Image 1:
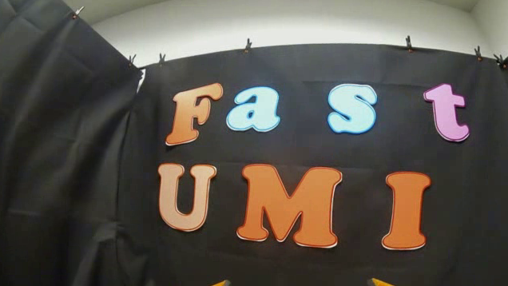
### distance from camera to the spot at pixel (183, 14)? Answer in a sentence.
The camera is 247.5 centimeters from the spot at pixel (183, 14).

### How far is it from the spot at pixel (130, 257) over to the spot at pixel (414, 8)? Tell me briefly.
321.5 centimeters

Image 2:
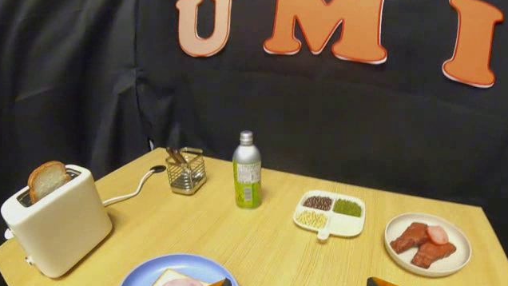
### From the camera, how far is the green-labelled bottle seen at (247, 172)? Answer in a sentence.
It's roughly 56.4 centimeters from the lens.

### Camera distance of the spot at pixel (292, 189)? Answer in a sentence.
It's 69.7 centimeters away.

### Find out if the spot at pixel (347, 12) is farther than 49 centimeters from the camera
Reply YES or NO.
YES

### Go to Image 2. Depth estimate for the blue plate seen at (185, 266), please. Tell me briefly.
Roughly 39.6 centimeters.

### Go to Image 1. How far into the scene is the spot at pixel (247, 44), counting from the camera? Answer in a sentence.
The camera is 143.6 centimeters from the spot at pixel (247, 44).

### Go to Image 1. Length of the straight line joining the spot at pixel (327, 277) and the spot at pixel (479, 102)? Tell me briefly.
About 107.0 centimeters, straight-line.

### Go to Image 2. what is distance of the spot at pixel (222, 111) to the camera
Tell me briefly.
96.5 centimeters, roughly.

